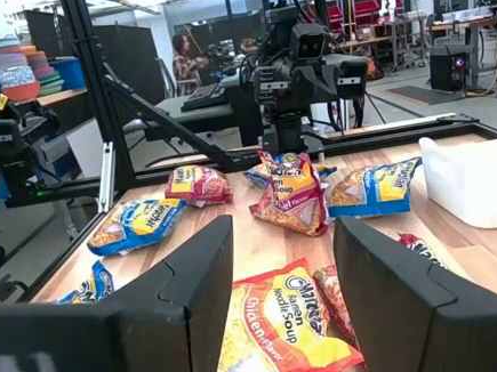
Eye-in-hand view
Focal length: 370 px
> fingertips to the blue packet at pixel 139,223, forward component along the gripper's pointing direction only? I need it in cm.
36.2 centimetres along the approach axis.
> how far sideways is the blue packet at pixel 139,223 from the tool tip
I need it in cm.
That's 16.7 centimetres to the left.
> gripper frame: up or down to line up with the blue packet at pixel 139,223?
Shift down.
